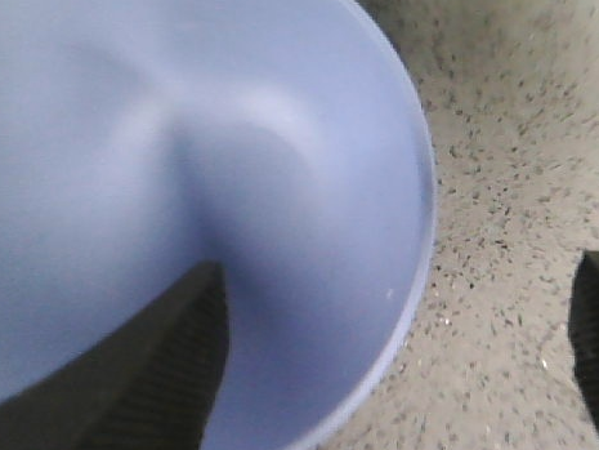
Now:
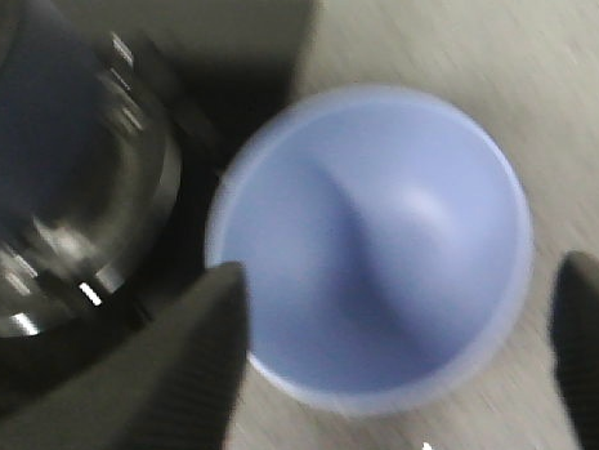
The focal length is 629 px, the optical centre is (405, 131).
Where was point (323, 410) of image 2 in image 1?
hidden
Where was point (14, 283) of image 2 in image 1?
out of view
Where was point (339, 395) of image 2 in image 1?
out of view
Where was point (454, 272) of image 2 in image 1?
[334, 216]
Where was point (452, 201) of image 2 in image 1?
[327, 111]
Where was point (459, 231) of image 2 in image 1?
[340, 154]
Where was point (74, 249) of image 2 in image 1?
out of view
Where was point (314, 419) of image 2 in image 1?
hidden
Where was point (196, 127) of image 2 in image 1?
out of view
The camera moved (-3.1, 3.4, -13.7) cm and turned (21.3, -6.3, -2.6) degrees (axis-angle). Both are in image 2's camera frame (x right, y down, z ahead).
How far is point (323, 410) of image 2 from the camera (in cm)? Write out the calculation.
In image 1: hidden, so can't triangulate
Depth ≈ 32.4 cm
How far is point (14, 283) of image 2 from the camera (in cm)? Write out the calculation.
In image 1: out of view, so can't triangulate
Depth ≈ 36.0 cm
